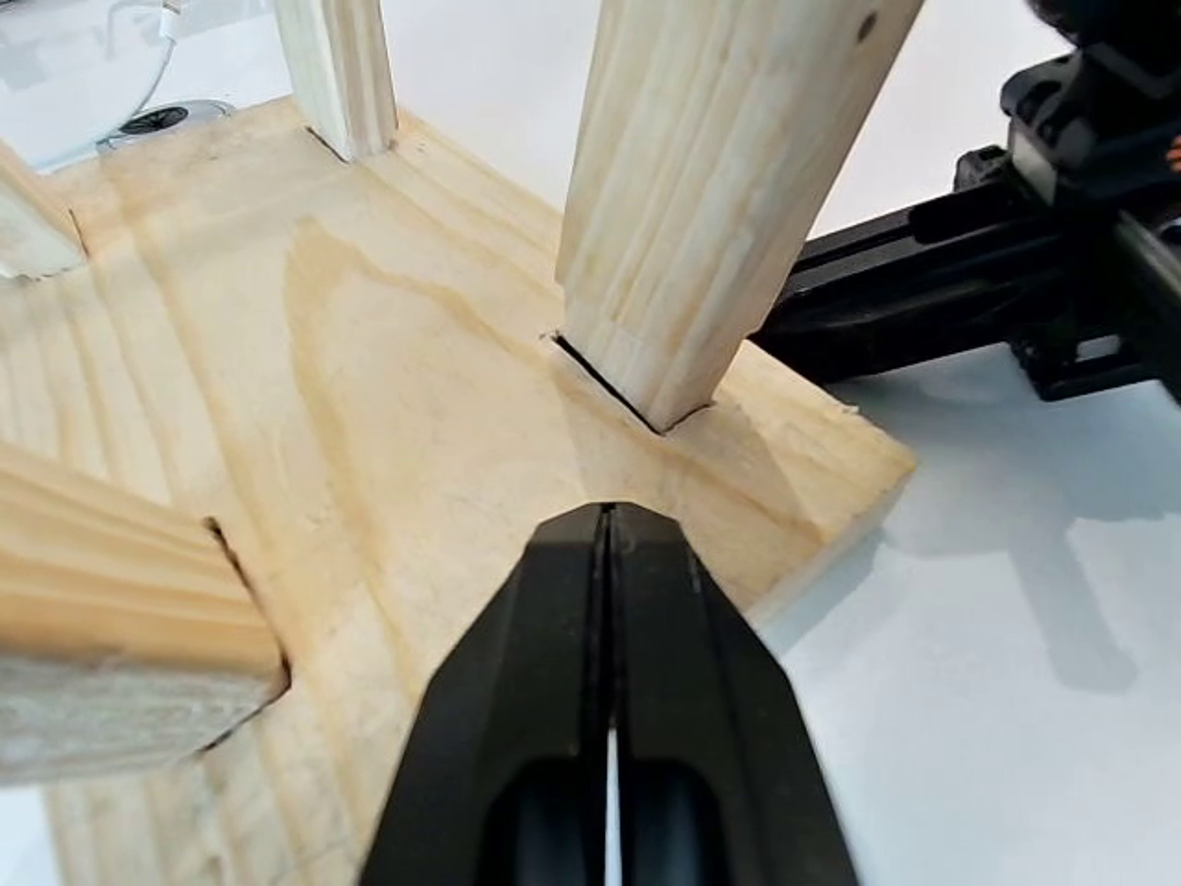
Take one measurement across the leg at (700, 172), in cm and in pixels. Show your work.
Physical size ≈ 4.5 cm
Opposite edges: (581, 113), (811, 227)
Size in pixels = √((811 − 581)² + (227 − 113)²) = 257 px
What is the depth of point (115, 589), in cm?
7.8
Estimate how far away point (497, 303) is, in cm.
14.8
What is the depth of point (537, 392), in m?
0.13
